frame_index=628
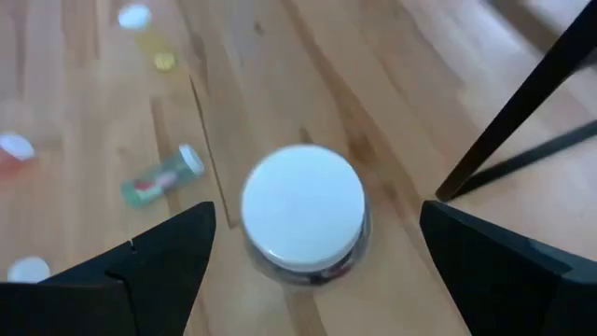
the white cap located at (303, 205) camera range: 12.8 centimetres.
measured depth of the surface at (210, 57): 30.9 centimetres.
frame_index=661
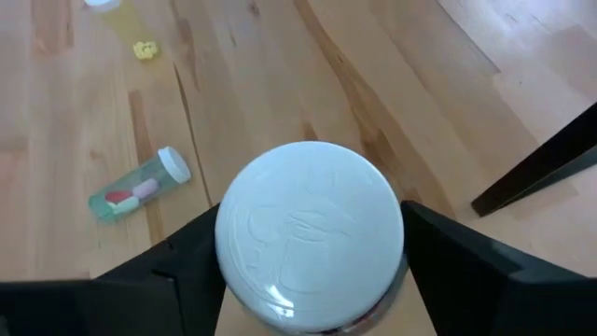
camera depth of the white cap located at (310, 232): 8.2 centimetres.
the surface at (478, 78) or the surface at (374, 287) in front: The surface at (374, 287).
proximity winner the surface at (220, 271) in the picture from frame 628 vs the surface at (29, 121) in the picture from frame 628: The surface at (220, 271) in the picture from frame 628.
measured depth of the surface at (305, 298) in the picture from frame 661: 7.6 centimetres.
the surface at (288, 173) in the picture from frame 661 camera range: 9.0 centimetres.
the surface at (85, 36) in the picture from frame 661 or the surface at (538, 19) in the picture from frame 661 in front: The surface at (538, 19) in the picture from frame 661.
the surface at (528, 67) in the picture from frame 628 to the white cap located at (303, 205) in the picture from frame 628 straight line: 26.3 centimetres.
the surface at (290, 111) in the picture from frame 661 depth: 22.7 centimetres.
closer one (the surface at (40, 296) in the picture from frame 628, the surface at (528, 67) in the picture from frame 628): The surface at (40, 296) in the picture from frame 628.
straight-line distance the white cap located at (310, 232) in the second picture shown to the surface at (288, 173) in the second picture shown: 1.9 centimetres.
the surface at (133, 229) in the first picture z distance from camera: 23.9 centimetres.
